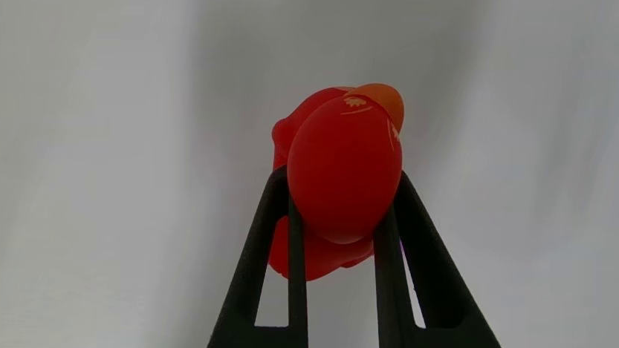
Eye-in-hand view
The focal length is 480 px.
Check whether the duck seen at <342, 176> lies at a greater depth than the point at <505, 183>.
no
